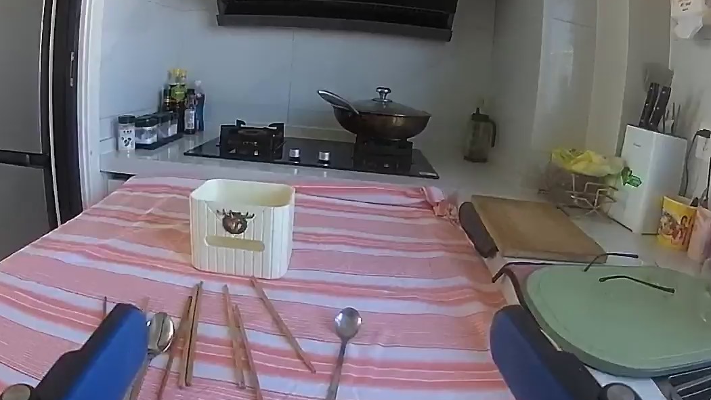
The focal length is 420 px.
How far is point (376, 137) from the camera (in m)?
1.257
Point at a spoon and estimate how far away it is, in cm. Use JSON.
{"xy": [349, 321], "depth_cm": 52.9}
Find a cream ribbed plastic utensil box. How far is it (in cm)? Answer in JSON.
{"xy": [240, 223], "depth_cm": 63.5}
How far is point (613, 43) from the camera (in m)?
0.885
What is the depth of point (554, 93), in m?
1.038
